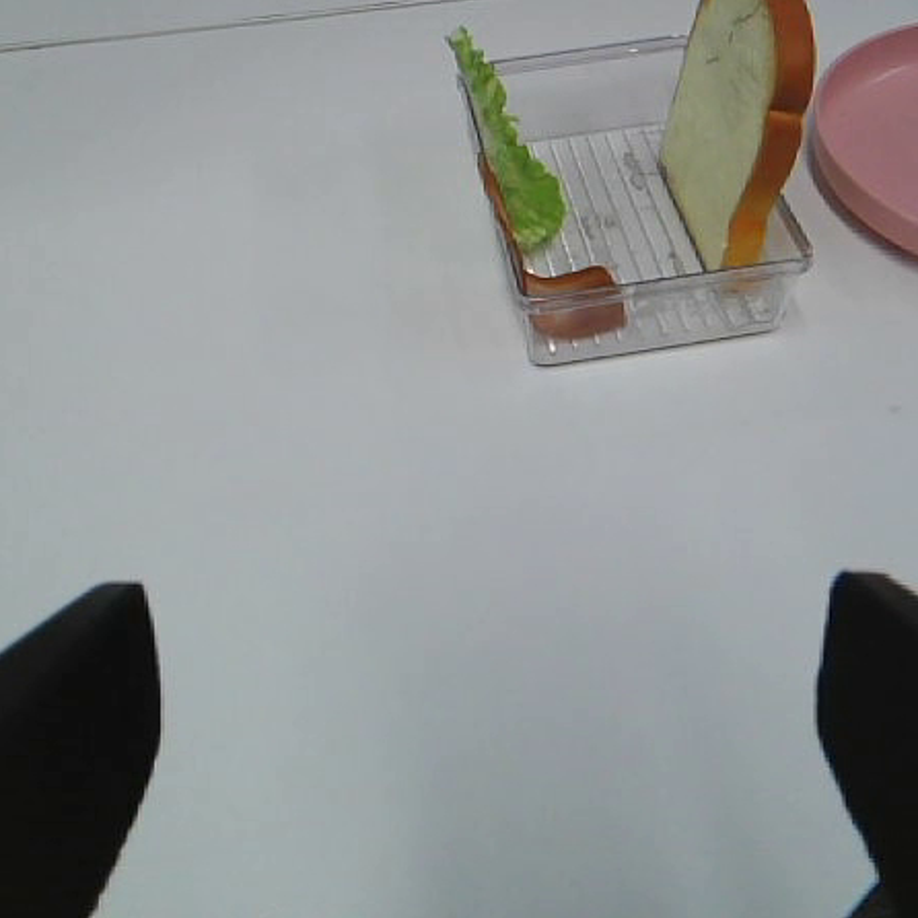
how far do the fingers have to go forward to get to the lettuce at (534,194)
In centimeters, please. 43.1
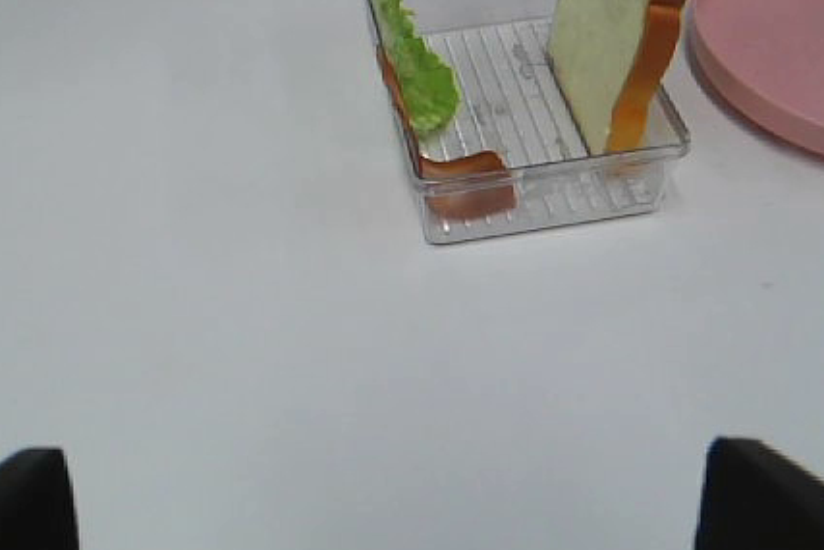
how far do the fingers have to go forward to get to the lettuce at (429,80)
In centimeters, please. 43.2
